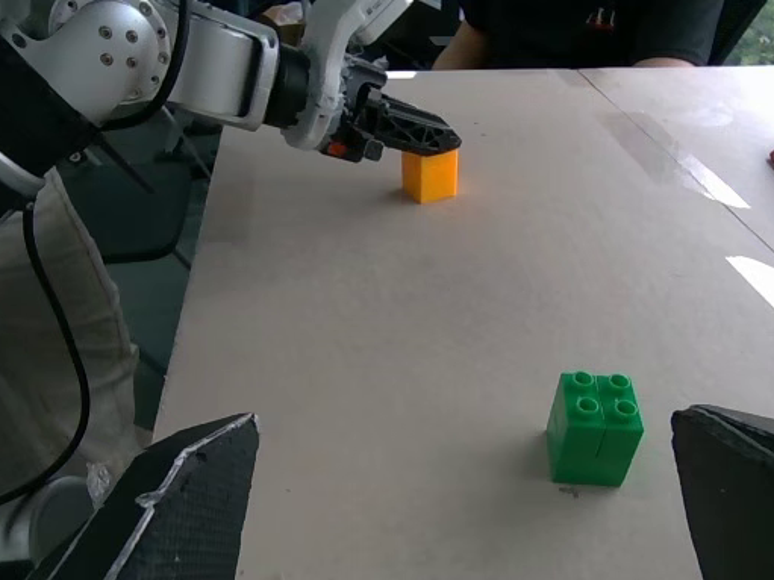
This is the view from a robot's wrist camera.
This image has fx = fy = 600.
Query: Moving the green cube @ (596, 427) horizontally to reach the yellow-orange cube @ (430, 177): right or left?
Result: Left.
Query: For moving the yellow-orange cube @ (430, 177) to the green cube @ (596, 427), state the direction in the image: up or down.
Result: Down.
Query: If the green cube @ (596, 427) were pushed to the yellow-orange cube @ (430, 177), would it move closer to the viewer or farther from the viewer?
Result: Farther.
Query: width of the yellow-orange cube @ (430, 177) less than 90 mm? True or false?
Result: True.
